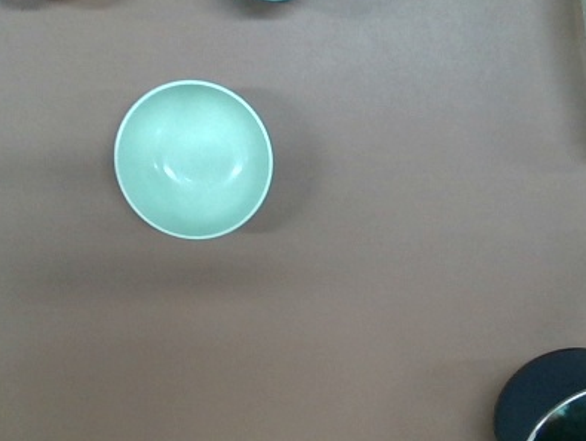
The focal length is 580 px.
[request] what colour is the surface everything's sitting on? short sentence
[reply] The surface is a brownish grey.
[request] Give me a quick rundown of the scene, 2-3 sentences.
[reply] A shiny mint-green bowl sits on a plain brownish-grey surface, left of centre and toward the top. A dark round object with a shiny rim is cut off at the bottom right corner, and a bit of something teal peeks in at the top edge. The rest of the surface is mostly empty, with some soft shadows.
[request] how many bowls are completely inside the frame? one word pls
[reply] One
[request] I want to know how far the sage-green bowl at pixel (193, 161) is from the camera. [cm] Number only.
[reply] 52.7
